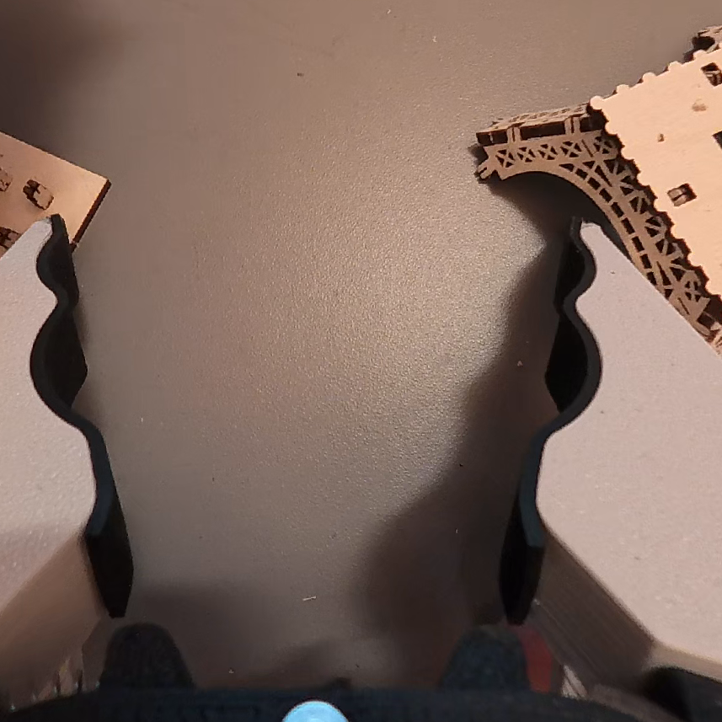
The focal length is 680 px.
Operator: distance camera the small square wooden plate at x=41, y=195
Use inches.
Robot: 6 inches
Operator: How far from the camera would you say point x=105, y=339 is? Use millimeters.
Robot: 143 millimeters
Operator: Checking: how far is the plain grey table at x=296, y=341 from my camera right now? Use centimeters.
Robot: 15 centimeters
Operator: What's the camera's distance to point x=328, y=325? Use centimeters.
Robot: 15 centimeters
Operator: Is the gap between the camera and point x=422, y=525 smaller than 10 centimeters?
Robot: no
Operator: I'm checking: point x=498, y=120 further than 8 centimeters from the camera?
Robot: yes
